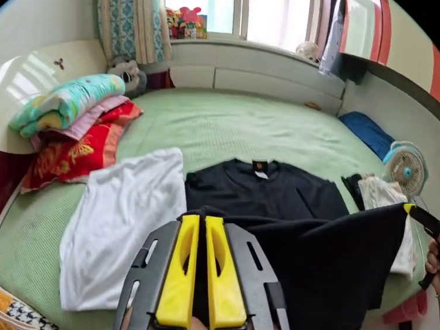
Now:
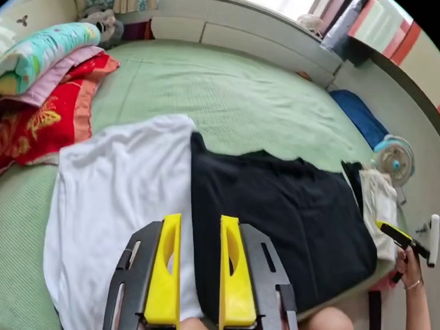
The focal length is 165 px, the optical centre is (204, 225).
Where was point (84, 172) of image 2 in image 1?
[102, 186]
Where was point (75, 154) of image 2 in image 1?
[99, 175]
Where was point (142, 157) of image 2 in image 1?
[141, 177]
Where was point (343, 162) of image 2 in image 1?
[343, 178]
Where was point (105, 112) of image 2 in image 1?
[127, 149]
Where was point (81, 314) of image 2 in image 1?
[74, 271]
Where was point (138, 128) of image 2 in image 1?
[142, 158]
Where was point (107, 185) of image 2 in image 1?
[115, 194]
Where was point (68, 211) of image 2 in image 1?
[86, 208]
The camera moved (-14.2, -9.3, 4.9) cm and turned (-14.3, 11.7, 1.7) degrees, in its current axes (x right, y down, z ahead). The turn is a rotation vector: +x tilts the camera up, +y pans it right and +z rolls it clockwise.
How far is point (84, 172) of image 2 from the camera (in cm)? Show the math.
Match in image 1: (102, 186)
Lens distortion: too large to triangulate
Depth by eye ≈ 26.6 cm
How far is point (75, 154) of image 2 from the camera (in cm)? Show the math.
Match in image 1: (99, 175)
Lens distortion: too large to triangulate
Depth by eye ≈ 27.7 cm
